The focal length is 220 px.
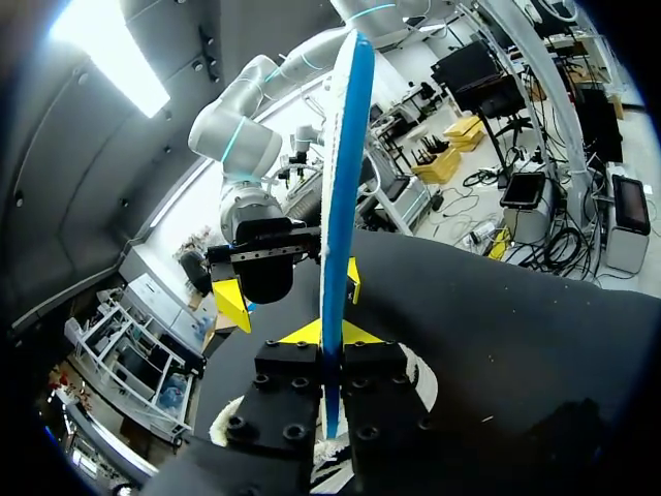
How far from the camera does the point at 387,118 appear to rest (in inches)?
87.69

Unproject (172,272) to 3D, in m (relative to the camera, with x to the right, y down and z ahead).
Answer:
(-3.501, 0.648, 3.831)

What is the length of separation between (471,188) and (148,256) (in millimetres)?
5583

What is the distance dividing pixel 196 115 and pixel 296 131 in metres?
3.32

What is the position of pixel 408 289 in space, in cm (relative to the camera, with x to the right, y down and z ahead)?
(10.1, 6.3, 27.4)

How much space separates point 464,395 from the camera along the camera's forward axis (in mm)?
124

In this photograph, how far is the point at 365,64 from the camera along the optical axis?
0.05 metres

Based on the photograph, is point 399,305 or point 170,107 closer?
point 399,305

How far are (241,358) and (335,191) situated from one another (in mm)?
540

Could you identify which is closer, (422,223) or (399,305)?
(399,305)

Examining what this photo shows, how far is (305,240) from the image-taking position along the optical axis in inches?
9.18

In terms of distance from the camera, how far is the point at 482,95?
0.92 metres

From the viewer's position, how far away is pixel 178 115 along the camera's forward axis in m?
2.53

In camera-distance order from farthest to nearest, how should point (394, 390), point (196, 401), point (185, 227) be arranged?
point (185, 227), point (196, 401), point (394, 390)

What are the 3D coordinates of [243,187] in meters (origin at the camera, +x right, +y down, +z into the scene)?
(-0.141, -0.087, 0.317)

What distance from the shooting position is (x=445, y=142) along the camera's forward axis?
189.6cm

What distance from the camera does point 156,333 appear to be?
247.5 cm

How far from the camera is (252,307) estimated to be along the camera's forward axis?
1.21 m

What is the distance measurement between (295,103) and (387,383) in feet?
16.07

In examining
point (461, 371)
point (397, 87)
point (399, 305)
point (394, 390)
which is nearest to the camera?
point (394, 390)

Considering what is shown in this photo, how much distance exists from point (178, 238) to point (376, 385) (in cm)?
508.5

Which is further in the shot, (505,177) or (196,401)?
(196,401)

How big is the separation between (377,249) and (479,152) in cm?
225.8
